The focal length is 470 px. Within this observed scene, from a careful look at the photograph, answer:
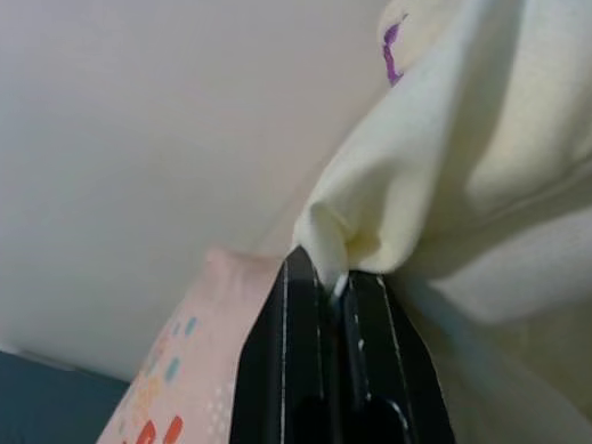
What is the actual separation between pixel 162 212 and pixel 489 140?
3.100 feet

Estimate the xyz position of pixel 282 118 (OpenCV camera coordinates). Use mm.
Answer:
(-24, -186, 833)

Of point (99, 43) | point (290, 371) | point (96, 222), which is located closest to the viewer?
point (290, 371)

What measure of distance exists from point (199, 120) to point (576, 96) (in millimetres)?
824

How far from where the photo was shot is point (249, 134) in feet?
2.80

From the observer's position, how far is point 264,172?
2.919 ft

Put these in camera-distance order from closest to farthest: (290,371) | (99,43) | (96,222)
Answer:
(290,371) < (99,43) < (96,222)

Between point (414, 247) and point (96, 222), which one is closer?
point (414, 247)

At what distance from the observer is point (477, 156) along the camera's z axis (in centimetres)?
7.8

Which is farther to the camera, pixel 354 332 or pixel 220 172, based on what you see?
pixel 220 172

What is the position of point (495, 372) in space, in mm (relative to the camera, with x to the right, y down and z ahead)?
(38, 29, 91)

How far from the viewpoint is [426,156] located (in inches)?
3.07

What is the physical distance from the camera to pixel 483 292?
0.09 meters

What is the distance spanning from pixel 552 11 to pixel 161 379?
20.52 inches

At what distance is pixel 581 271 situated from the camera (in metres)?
0.08

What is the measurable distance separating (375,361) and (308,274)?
23mm

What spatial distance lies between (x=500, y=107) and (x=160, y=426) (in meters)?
0.47

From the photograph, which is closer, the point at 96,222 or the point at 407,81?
the point at 407,81

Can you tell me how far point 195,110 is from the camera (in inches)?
33.04

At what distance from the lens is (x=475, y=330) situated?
0.299ft

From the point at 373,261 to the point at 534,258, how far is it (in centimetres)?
2.9

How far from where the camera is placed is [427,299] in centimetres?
9.1

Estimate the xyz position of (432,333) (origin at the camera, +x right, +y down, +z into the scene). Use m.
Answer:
(0.026, 0.021, 0.091)
